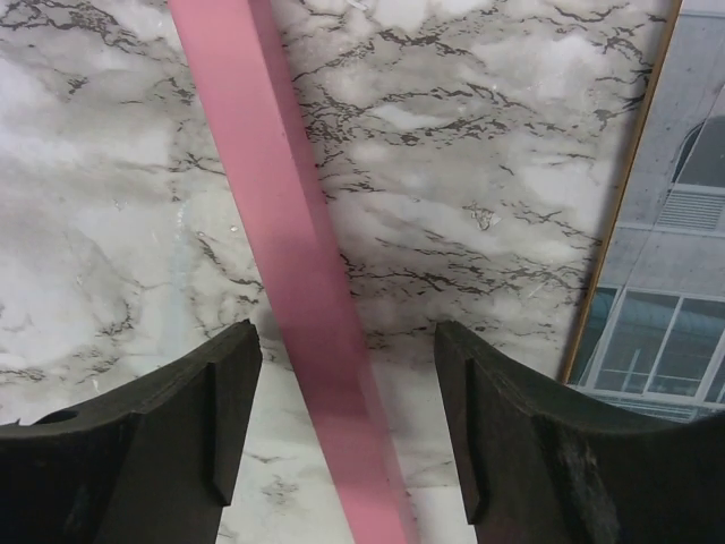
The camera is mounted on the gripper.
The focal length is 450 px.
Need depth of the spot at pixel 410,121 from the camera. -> I'd say 13.0 centimetres.
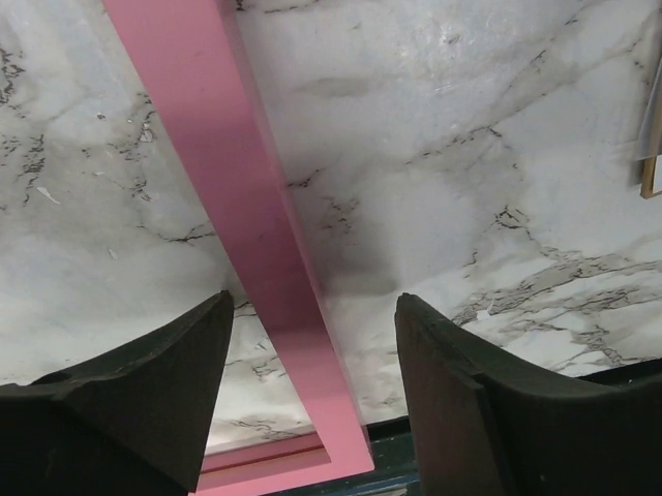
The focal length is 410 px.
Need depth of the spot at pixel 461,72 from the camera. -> I'd say 10.9 centimetres.
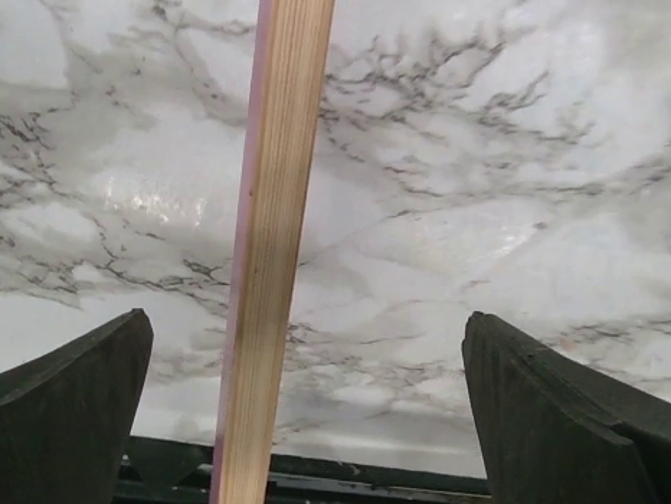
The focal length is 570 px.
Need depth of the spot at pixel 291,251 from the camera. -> I'd say 15.8 centimetres.
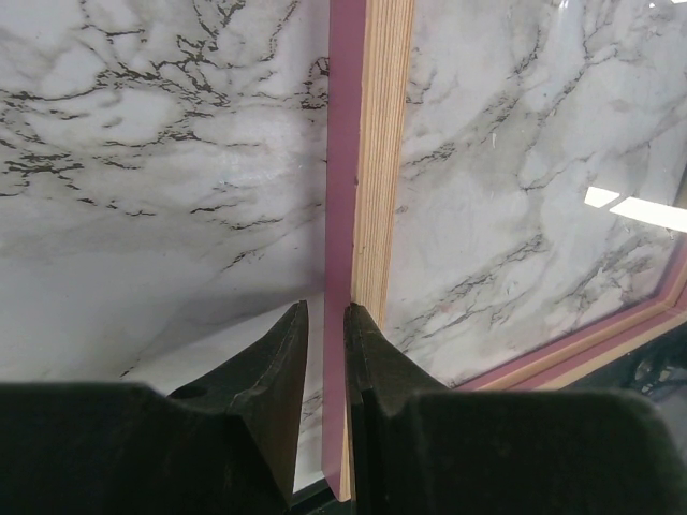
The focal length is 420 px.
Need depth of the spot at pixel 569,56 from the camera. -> I'd say 17.6 centimetres.
